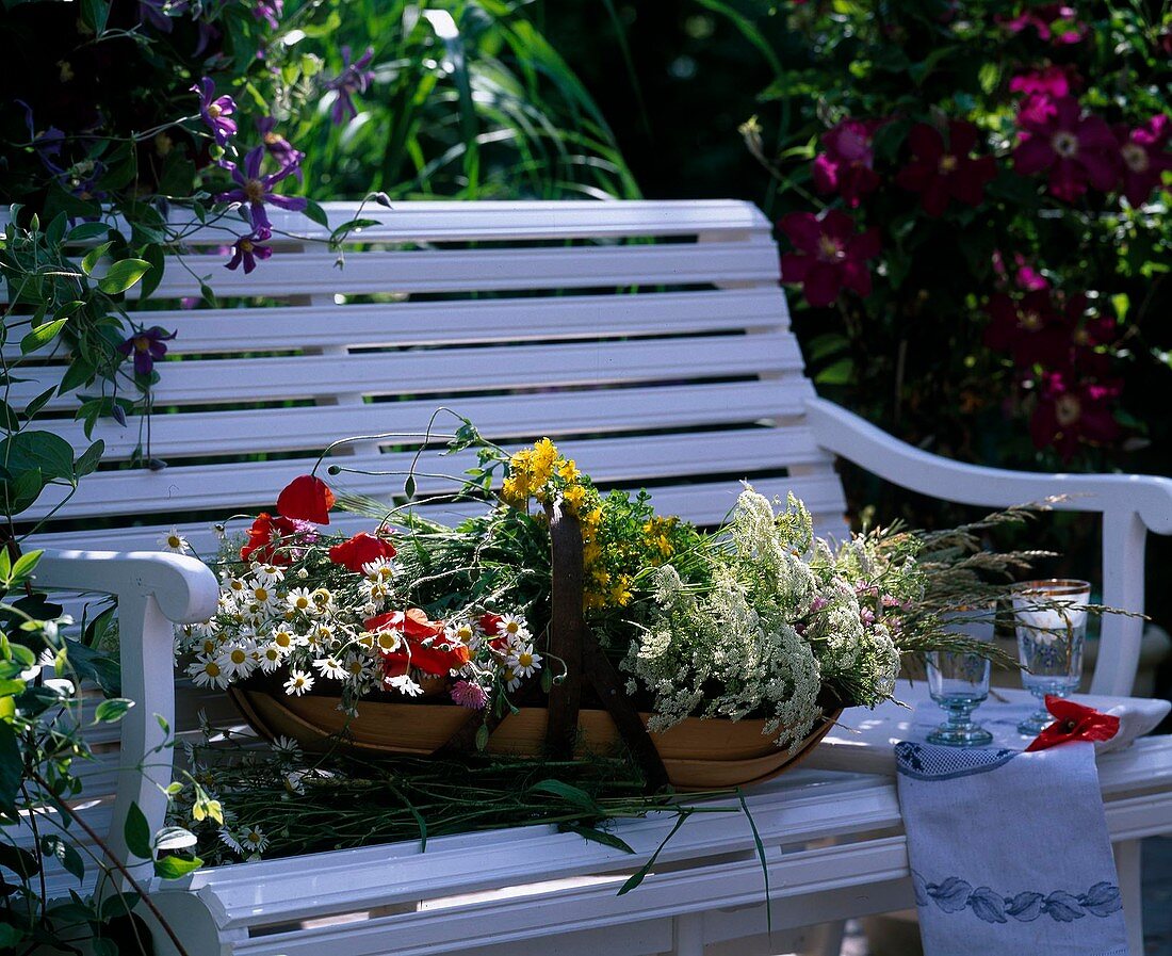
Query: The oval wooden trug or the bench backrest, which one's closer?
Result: the oval wooden trug
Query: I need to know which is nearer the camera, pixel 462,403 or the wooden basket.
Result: the wooden basket
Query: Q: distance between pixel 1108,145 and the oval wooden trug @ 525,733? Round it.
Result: around 128 centimeters
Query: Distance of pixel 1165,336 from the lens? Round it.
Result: around 295 centimeters
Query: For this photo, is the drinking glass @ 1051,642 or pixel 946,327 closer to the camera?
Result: the drinking glass @ 1051,642
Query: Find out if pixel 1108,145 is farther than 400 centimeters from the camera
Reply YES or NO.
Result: NO
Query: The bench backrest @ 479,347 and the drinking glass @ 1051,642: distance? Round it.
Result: around 73 centimeters
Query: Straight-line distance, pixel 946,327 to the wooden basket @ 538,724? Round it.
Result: around 126 centimeters
